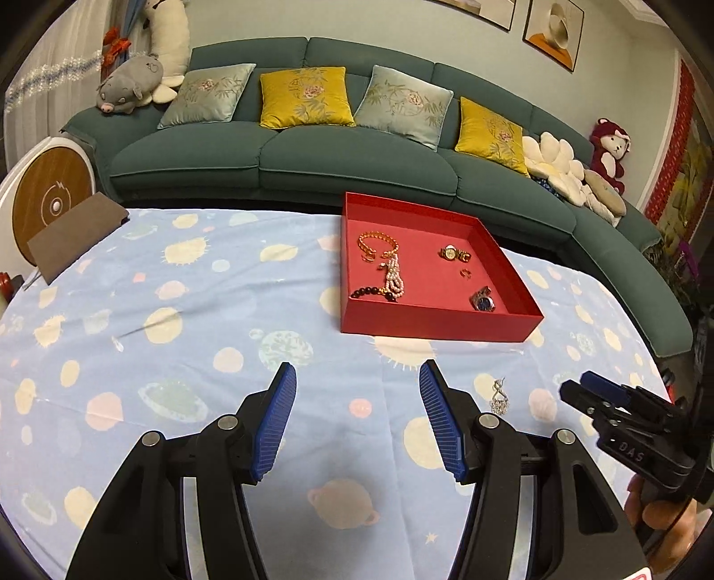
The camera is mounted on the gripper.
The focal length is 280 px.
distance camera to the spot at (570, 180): 119.3 cm
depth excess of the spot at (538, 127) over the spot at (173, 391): 104.8 cm
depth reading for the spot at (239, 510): 4.5 cm
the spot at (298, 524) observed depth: 14.2 cm
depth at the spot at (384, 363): 25.6 cm
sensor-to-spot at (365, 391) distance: 23.4 cm
